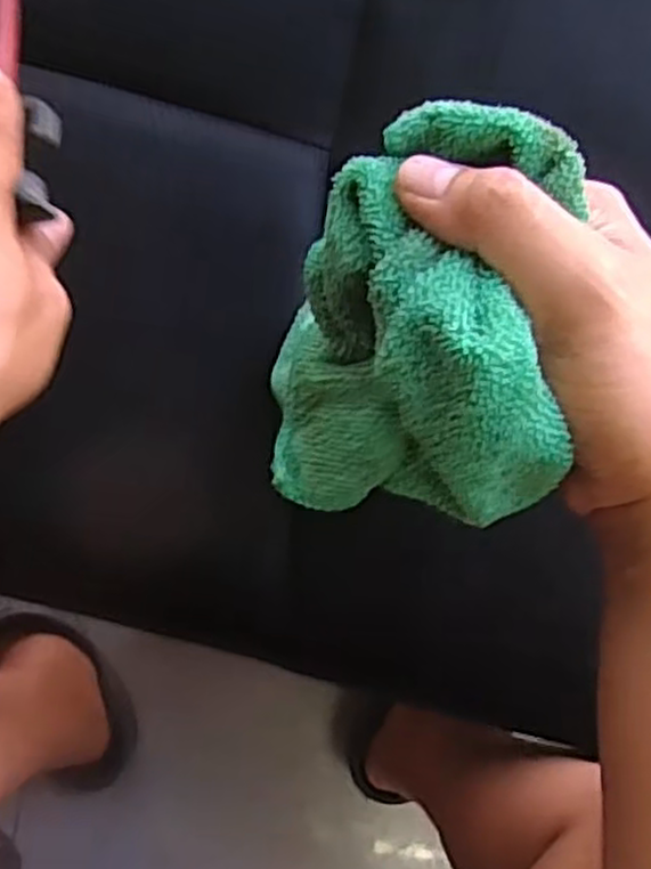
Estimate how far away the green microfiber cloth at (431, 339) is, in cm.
25.3
